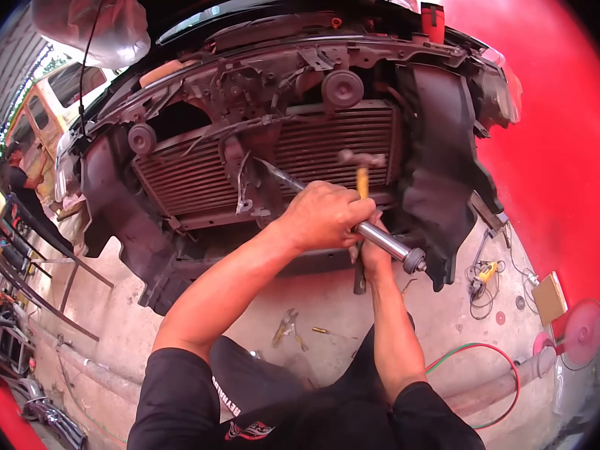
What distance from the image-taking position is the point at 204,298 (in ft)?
0.879

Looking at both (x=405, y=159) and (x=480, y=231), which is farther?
(x=480, y=231)

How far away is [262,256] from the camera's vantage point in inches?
11.72

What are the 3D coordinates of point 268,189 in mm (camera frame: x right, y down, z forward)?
(-71, -81, 511)

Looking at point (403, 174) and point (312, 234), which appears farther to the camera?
point (403, 174)

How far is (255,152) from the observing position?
1.415 ft

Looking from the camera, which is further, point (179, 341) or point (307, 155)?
point (307, 155)

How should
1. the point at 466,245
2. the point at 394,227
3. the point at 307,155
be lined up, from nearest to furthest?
the point at 307,155 → the point at 394,227 → the point at 466,245

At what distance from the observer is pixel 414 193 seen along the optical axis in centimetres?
47.4

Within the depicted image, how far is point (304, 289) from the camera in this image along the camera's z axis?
1.184m

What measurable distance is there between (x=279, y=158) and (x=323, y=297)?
2.758 feet

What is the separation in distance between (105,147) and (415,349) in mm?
759

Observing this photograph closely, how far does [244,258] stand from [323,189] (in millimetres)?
136

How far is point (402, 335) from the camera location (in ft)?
1.202

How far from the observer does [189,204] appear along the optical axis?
0.567m

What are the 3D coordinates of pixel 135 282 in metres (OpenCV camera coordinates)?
(-1.219, 0.413, 1.342)

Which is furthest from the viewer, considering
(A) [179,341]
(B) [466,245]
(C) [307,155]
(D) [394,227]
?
(B) [466,245]

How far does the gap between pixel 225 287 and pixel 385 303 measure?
0.950 ft

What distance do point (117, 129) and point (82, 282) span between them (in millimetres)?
1994

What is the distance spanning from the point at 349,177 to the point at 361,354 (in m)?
0.522

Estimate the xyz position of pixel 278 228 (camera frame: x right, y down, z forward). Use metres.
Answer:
(-0.030, 0.005, 0.311)

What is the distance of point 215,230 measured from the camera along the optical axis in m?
0.828

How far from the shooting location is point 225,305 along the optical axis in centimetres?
27.5
